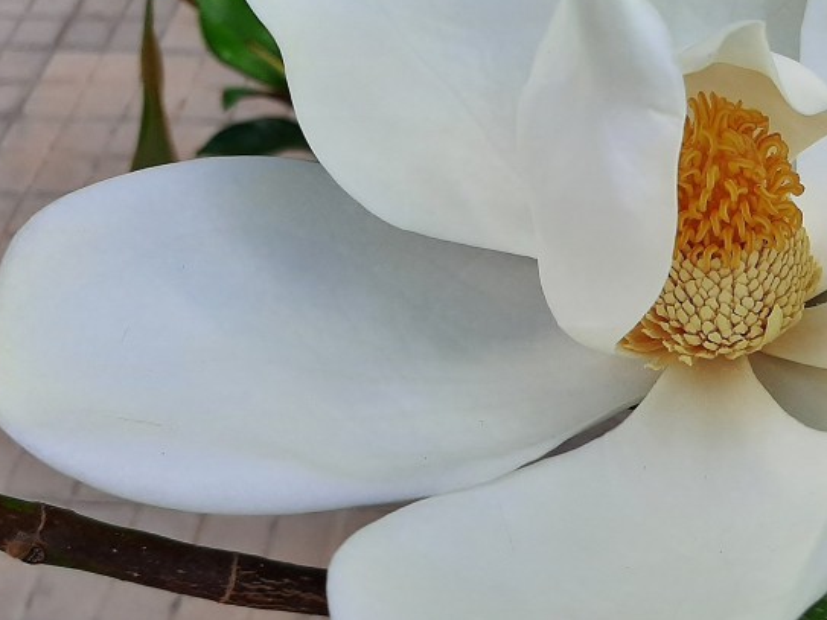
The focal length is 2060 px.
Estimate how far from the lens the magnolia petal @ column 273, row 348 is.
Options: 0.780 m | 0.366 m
0.366 m
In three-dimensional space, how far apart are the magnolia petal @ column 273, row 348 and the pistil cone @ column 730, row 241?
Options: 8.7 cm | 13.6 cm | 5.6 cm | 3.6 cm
8.7 cm
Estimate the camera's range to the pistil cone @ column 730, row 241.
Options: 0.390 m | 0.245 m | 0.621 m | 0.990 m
0.390 m
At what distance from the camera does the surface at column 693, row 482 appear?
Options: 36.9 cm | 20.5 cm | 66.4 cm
36.9 cm
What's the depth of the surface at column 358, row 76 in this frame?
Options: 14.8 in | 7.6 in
14.8 in
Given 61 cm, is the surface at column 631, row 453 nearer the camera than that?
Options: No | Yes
Yes
